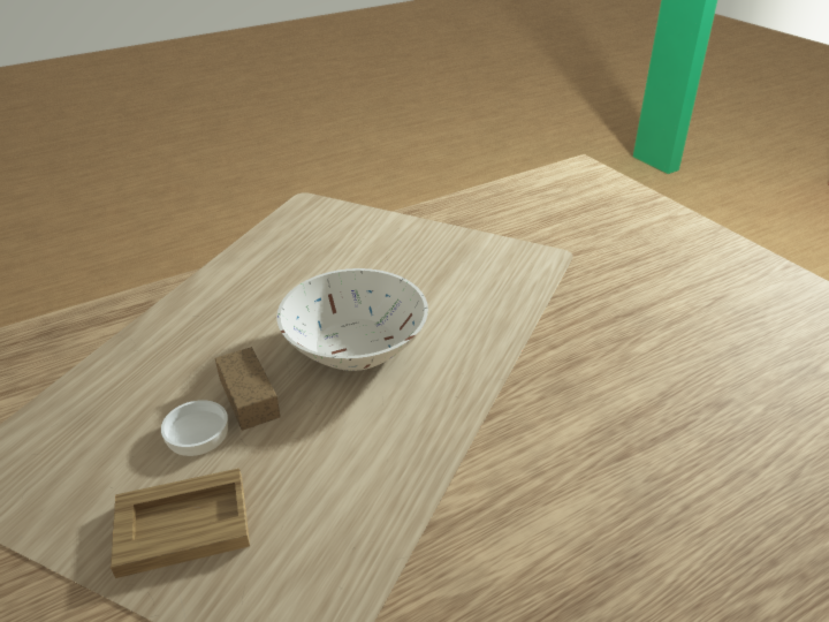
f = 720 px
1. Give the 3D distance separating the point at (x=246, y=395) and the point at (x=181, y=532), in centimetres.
15.0 centimetres
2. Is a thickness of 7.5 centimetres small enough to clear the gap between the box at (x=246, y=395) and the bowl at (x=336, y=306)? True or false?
false
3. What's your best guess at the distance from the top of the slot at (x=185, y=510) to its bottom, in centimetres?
0.9 centimetres
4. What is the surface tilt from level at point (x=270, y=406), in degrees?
90 deg
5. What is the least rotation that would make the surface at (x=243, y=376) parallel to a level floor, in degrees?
0 deg
